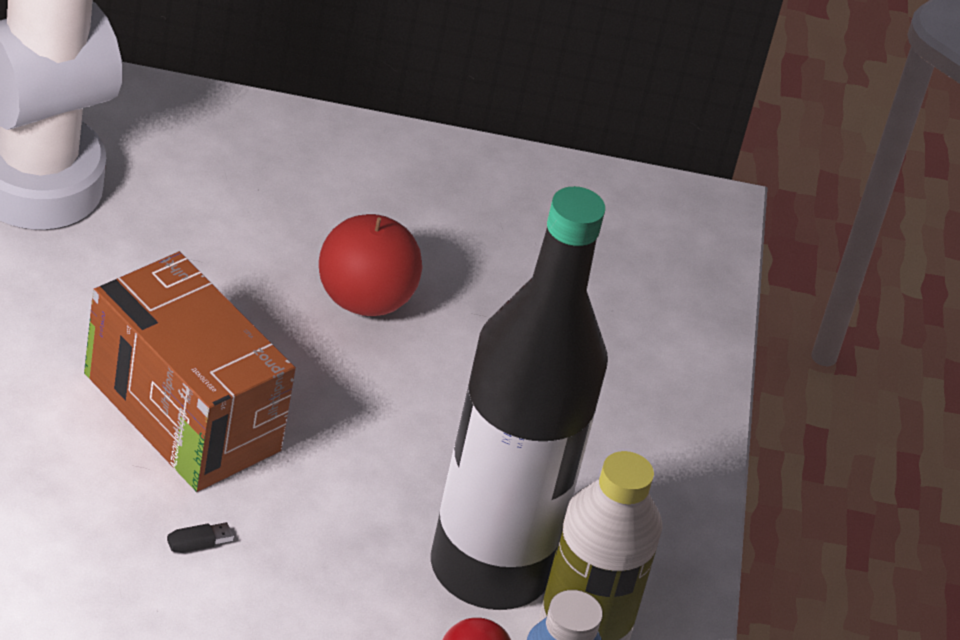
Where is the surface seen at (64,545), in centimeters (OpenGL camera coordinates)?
(-25.0, -13.6, -199.1)

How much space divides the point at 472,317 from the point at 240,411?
233 millimetres

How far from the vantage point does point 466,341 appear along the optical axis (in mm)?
2171

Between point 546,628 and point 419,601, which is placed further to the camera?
point 419,601

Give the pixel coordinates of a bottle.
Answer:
(609, 543)

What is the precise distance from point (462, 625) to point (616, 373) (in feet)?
0.949

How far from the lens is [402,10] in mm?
2614

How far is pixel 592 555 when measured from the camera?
1.931 metres

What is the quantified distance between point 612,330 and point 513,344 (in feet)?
1.087

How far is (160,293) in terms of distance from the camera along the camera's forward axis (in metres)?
2.048

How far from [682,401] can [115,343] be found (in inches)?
14.89

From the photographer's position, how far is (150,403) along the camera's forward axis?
2041mm

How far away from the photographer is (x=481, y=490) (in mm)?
1945

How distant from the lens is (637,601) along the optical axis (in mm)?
1972

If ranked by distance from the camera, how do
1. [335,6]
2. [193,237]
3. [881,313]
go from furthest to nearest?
[881,313] → [335,6] → [193,237]

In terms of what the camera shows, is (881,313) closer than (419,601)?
No

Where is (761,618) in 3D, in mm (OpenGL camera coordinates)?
(277, -293, -3256)

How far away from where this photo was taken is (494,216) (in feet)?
7.424
